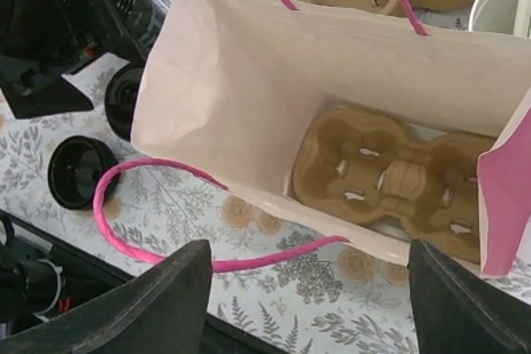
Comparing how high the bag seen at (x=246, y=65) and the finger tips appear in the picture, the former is higher.
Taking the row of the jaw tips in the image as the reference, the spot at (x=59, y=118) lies above it.
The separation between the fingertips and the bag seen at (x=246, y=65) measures 252 millimeters.
